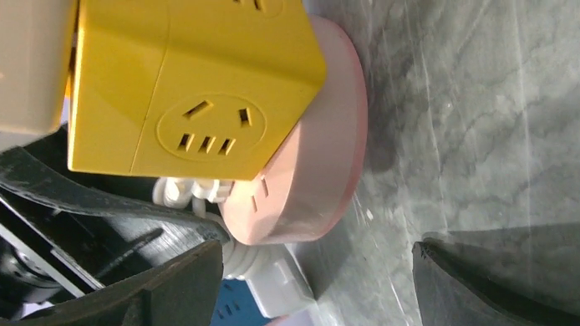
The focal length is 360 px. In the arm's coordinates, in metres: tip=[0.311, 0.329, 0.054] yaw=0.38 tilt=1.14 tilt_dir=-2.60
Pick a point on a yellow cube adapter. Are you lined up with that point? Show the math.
Yellow cube adapter: pixel (200, 71)
Spot straight below the gripper: (399, 209)
Offset right in the picture ≈ -0.024 m
Offset up in the picture ≈ 0.075 m
Picture right, in the arm's axes = (cos(yaw), sin(yaw)) = (cos(0.38), sin(0.38)) = (0.929, 0.371)
Picture up, in the arm's axes = (-sin(yaw), cos(yaw)) = (-0.371, 0.929)
Move = offset right * picture right + offset up * picture up = -0.024 * (0.929, 0.371) + 0.075 * (-0.371, 0.929) = (-0.050, 0.061) m
Target = tip + move = (0.311, 0.329) + (-0.050, 0.061) = (0.261, 0.390) m
Distance to move = sqrt((-0.050)^2 + 0.061^2) = 0.079 m
Lined up (within 0.02 m)? 0.079 >= 0.02, so no
